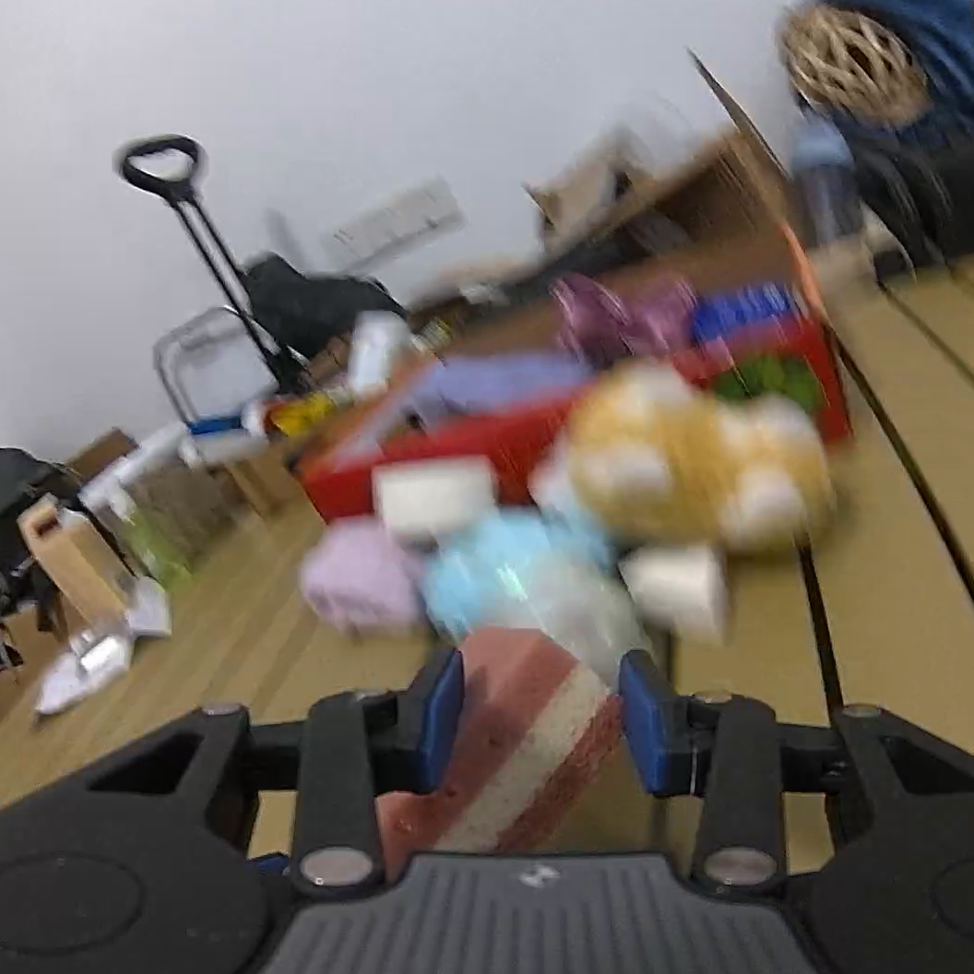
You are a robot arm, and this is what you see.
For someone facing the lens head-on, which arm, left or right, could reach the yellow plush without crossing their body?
left
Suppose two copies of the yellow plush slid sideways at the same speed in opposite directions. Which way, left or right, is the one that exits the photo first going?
right
